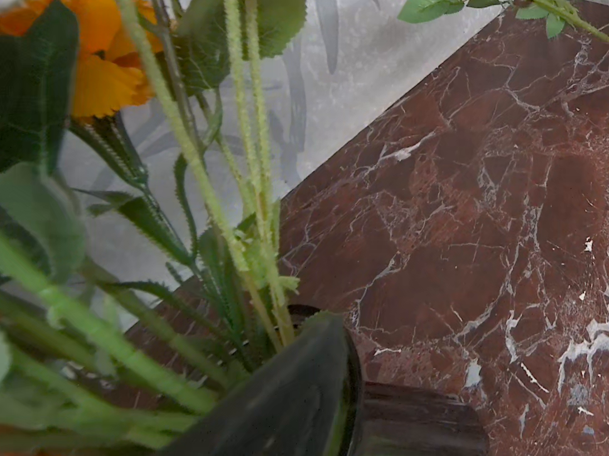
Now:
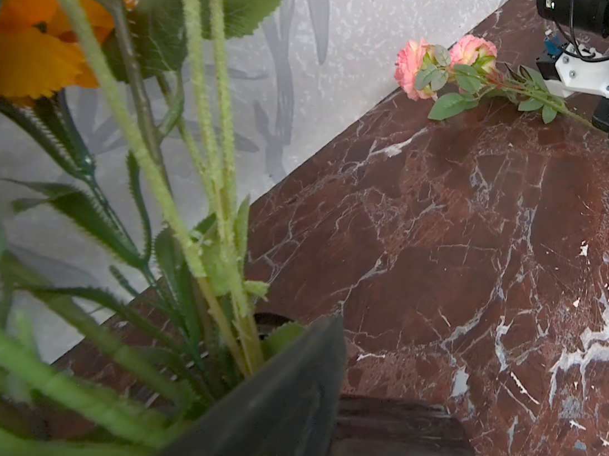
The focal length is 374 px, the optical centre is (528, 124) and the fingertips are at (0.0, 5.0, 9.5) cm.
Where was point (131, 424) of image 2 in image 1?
[193, 396]
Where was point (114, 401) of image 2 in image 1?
[178, 377]
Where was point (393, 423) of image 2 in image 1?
[413, 408]
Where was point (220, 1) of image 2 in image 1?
[255, 27]
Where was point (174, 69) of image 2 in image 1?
[213, 87]
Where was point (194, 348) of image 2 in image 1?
[236, 336]
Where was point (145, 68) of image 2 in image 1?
[188, 87]
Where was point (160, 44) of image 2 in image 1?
[200, 65]
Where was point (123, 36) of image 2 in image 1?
[171, 60]
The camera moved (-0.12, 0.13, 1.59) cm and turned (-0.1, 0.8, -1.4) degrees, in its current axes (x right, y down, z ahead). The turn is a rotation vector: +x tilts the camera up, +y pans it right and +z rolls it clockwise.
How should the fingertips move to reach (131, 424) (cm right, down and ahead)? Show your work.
Match in image 1: (193, 396)
Lens distortion: small
Without the rotation = (193, 396) rotated by (0.1, -0.8, 1.4) degrees = (177, 390)
Shift in x = 177 - 131 = 46 px
Pixels from centre = 177 - 528 = -351 px
Depth = (focal length * move right - pixels from centre * move ahead) / shift = (374 * (-0.12) - (-351) * 1.59) / 46 = (-44.88 - (-558.09)) / 46 = 513.21 / 46 = 11.2 cm
Right of the camera ≈ -11.9 cm
Down from the camera ≈ 8.4 cm
From the fingertips = (right, down, depth) - fingertips = (-11.9, 8.4, 11.2) - (0.0, 5.0, 9.5) = (-11.9, 3.4, 1.7) cm
Between the fingers? no
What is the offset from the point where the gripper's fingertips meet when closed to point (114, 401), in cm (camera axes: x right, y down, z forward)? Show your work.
Match in image 1: (178, 377)
Lens distortion: small
Without the rotation = (178, 377) rotated by (0.1, -0.8, 1.4) degrees = (162, 371)
Shift in x = 162 - 114 = 48 px
Pixels from centre = 162 - 528 = -366 px
Depth = (focal length * move right - pixels from centre * move ahead) / shift = (374 * (-0.12) - (-366) * 1.59) / 48 = (-44.88 - (-581.94)) / 48 = 537.06 / 48 = 11.2 cm
Right of the camera ≈ -12.4 cm
Down from the camera ≈ 7.8 cm
From the fingertips = (right, down, depth) - fingertips = (-12.4, 7.8, 11.2) - (0.0, 5.0, 9.5) = (-12.4, 2.8, 1.7) cm
Between the fingers? no
